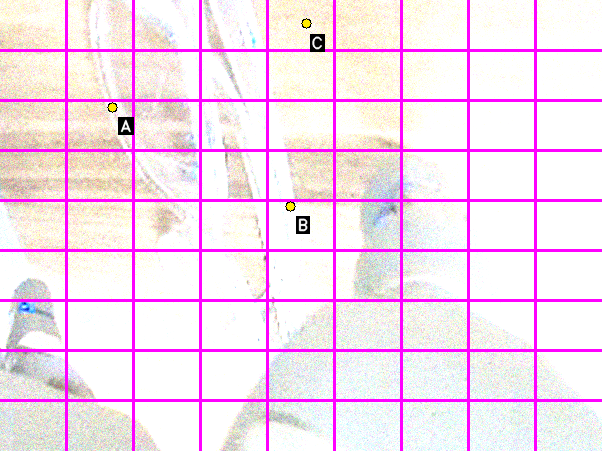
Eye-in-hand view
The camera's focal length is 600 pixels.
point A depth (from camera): 16 cm
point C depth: 15 cm
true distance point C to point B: 5 cm
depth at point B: 18 cm
